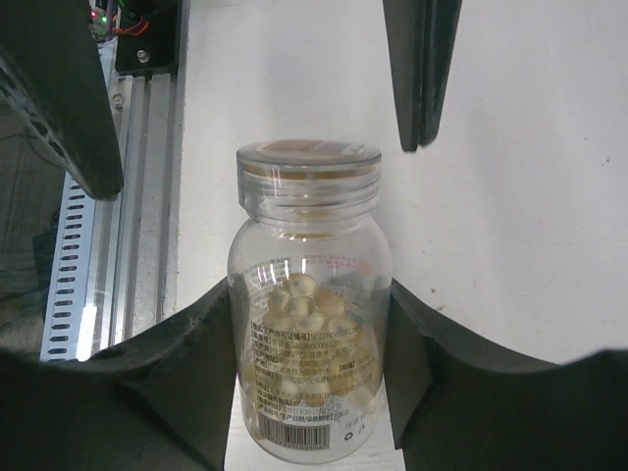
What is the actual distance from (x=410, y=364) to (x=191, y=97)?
39.5 centimetres

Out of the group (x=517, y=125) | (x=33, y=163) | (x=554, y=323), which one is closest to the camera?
(x=554, y=323)

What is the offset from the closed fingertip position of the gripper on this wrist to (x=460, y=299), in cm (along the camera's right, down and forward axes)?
(12.6, 3.5, 17.8)

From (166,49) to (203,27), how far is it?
0.164ft

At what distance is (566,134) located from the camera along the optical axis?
14.24 inches

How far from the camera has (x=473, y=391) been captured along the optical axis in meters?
0.06

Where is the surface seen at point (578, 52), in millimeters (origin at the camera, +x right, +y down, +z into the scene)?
(268, -190, 386)

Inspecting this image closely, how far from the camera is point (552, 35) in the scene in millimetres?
394

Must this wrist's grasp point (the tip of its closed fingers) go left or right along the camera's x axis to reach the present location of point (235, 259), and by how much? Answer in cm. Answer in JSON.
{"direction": "left", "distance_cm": 2.2}

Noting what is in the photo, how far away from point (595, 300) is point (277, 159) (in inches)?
13.32

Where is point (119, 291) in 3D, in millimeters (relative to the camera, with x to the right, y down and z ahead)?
(-186, 51, 359)

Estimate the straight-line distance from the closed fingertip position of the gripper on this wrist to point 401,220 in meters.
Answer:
0.22

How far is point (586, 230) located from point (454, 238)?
115 mm

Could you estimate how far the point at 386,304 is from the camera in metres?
0.12

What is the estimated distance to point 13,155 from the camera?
100.0cm

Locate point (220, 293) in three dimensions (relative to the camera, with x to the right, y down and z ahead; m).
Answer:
(-0.030, 0.017, 0.120)

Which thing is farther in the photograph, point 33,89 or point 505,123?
point 505,123

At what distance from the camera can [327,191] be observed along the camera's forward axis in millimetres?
92

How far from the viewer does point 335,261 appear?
0.330ft

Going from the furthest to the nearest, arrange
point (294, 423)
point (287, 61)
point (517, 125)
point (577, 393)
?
point (287, 61) → point (517, 125) → point (294, 423) → point (577, 393)

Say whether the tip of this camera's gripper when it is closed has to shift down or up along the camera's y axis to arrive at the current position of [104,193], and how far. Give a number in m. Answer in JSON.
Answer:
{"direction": "up", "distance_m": 0.031}

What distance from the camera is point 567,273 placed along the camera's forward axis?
32.6 centimetres

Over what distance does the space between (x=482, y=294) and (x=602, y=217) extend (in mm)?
132

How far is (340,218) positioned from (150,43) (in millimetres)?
442

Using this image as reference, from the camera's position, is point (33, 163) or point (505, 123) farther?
point (33, 163)

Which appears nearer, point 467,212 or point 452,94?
point 467,212

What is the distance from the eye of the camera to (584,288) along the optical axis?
0.32m
